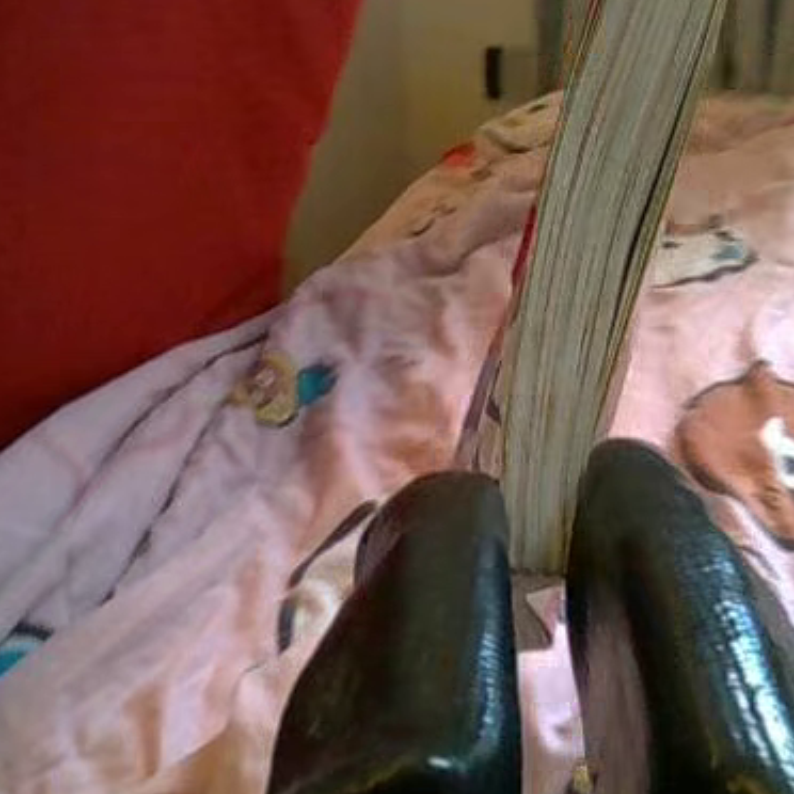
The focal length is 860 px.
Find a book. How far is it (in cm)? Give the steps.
Pixel: (551, 374)
Endpoints: (521, 249), (640, 283)
Span in the image = sqrt((640 - 521)**2 + (283 - 249)**2) = 124 px
Physical span ~ 1.4 cm
Distance from the camera = focal length * physical span / span in the image = 860 * 1.4 / 124 = 9.7 cm
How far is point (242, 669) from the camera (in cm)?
47.3
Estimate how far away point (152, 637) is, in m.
0.479
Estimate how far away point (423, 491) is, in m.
0.085
